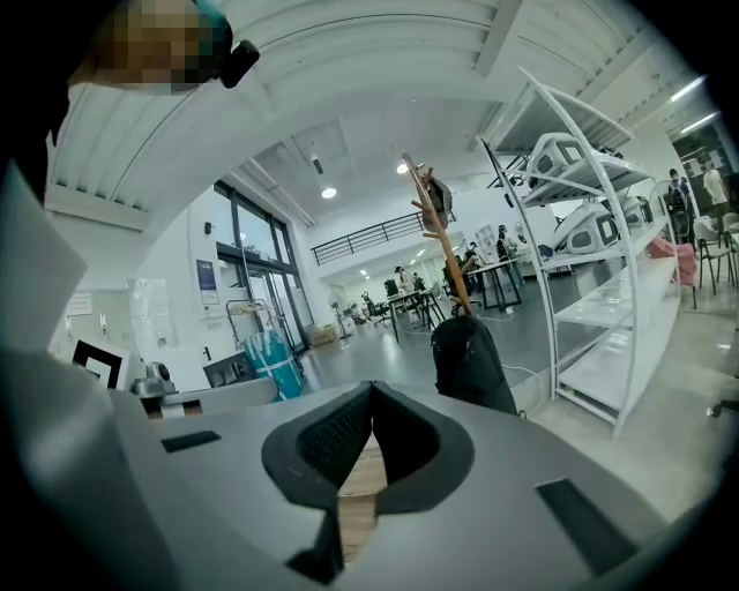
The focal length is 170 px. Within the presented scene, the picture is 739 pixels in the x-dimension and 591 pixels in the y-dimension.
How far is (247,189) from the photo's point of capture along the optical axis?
3.431 m

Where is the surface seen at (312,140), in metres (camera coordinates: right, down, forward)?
(-1.532, -3.888, 3.327)

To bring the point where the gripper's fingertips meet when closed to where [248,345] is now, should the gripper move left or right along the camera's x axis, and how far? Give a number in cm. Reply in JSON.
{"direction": "left", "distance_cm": 146.8}

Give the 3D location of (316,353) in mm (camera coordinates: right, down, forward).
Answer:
(-1338, 1358, 3862)

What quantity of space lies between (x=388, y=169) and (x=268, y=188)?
150.43 inches

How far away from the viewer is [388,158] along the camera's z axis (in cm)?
461.6

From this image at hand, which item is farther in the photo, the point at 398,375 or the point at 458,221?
the point at 458,221

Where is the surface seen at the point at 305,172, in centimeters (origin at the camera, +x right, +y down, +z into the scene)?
(-199.3, -360.5, 424.1)

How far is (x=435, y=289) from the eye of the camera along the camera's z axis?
2967mm

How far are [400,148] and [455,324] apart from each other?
19.186ft

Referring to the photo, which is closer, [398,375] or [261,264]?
[398,375]

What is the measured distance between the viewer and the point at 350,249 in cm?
622.6

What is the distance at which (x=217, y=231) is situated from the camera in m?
2.593

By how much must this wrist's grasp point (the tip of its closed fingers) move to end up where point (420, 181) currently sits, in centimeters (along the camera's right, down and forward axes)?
(20.6, -53.9, 53.9)

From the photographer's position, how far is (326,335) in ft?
15.460

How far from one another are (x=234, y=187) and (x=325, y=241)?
3.520 meters

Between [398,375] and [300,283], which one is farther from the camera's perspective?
[300,283]

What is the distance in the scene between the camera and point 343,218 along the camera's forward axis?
6.201 metres

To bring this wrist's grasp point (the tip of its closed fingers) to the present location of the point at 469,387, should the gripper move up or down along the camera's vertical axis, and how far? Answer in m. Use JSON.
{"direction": "down", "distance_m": 0.250}

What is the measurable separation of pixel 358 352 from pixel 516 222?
5043 mm

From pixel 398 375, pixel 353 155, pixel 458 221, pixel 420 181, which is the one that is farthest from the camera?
pixel 458 221

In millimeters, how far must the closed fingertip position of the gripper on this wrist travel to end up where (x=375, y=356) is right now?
2760

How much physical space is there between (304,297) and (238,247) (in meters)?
2.698

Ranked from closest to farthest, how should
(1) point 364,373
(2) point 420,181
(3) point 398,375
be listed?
(2) point 420,181 < (3) point 398,375 < (1) point 364,373

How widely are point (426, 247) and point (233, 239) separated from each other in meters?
5.718

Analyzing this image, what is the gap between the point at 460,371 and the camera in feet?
1.734

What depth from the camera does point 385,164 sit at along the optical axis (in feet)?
15.876
